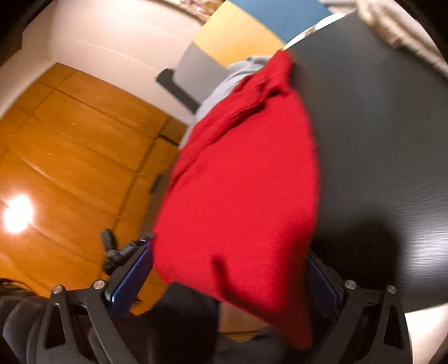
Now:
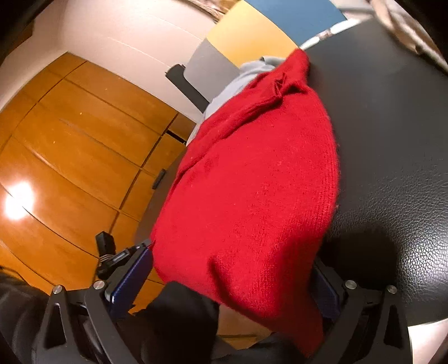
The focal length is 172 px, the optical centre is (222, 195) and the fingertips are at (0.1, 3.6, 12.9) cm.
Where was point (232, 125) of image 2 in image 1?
[220, 130]
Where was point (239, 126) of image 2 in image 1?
[227, 130]
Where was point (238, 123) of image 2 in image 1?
[225, 127]
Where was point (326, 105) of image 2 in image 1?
[307, 106]
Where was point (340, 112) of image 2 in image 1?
[321, 113]
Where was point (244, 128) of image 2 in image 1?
[231, 132]
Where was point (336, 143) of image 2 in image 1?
[316, 144]
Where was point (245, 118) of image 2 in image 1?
[232, 123]
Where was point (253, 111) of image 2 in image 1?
[239, 116]
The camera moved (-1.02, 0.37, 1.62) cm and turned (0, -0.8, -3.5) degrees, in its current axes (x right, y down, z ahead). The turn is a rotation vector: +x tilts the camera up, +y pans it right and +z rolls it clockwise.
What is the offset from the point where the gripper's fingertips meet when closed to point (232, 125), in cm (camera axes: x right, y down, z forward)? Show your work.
Same point in image 1: (220, 130)
Lens distortion: small
Corrected for the turn = (220, 130) rotated by (0, 0.8, 3.5) degrees = (226, 130)
Shift in x = 226 - 232 = -6 px, too small to triangulate
Depth: about 31.1 cm
Right of the camera: about 1.8 cm
Down from the camera: about -13.3 cm
From the fingertips = (right, down, depth) - fingertips = (1.8, -13.3, 31.1) - (0.1, 3.6, 12.9) = (1.7, -16.9, 18.2) cm
Would closing now pinch that exact spot? no
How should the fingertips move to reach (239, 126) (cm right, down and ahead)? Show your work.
Same point in image 1: (227, 130)
Lens distortion: small
Corrected for the turn = (227, 130) rotated by (0, 0.8, 3.5) degrees = (233, 130)
Shift in x = 233 - 239 = -6 px, too small to triangulate
Depth: about 30.3 cm
Right of the camera: about 3.1 cm
Down from the camera: about -12.9 cm
From the fingertips = (right, down, depth) - fingertips = (3.1, -12.9, 30.3) - (0.1, 3.6, 12.9) = (3.0, -16.5, 17.4) cm
Would closing now pinch that exact spot? no
